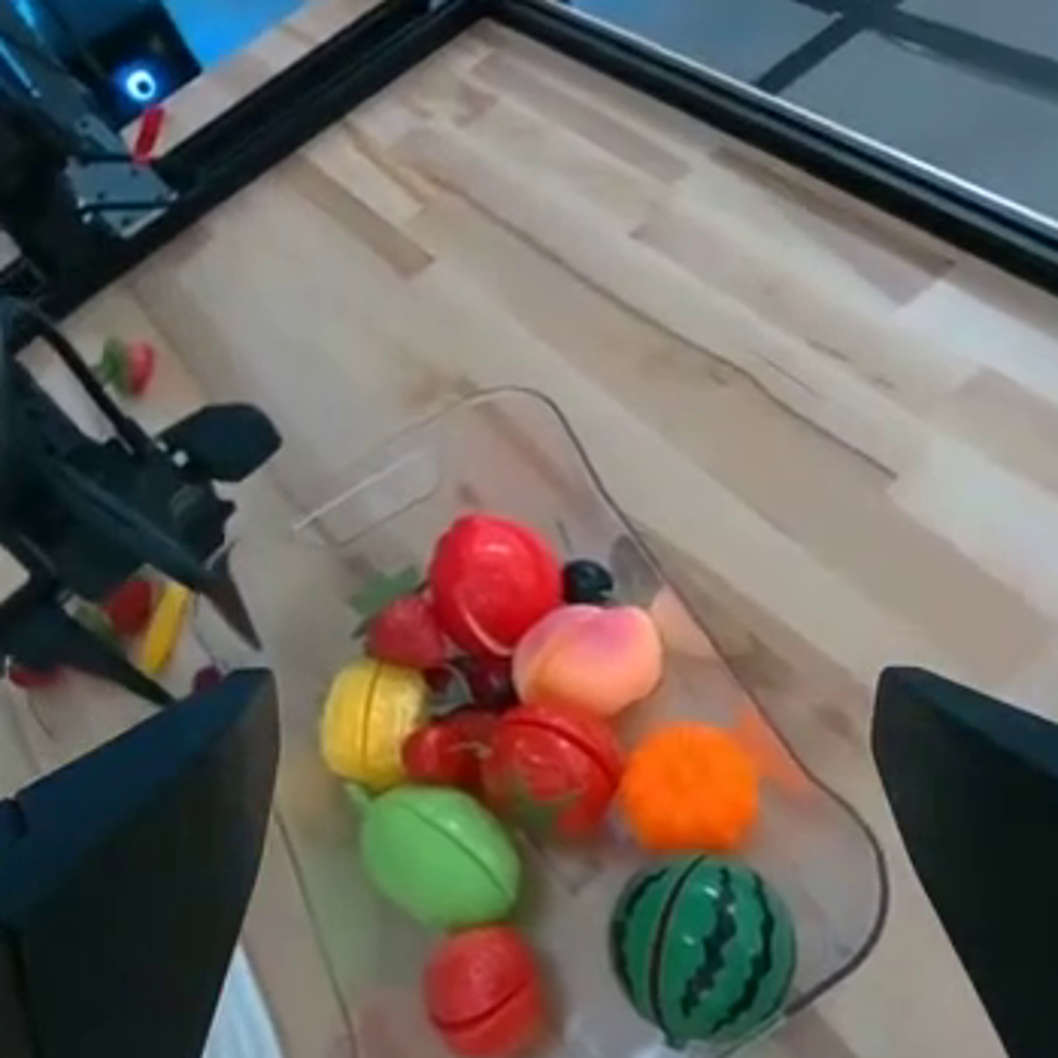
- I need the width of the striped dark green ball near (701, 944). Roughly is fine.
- The striped dark green ball near (701, 944): about 59 mm.
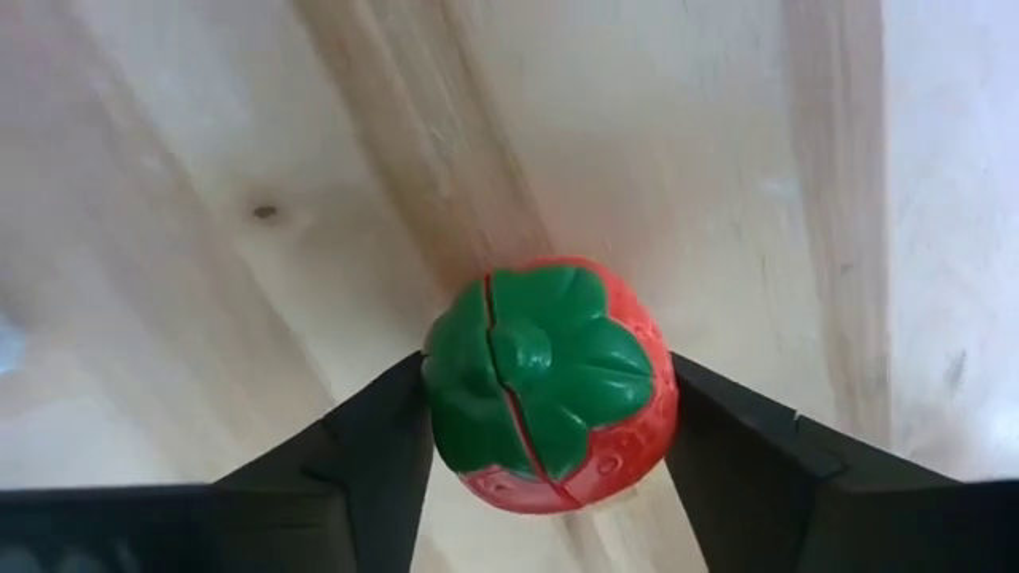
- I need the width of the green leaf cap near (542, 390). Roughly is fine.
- The green leaf cap near (542, 390): about 36 mm.
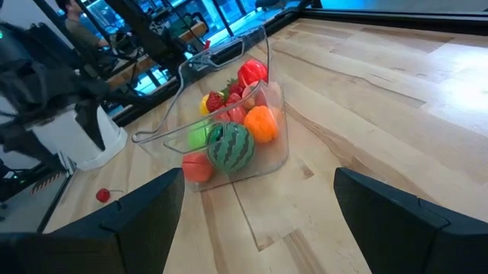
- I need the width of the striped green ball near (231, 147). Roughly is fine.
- The striped green ball near (231, 147): about 57 mm.
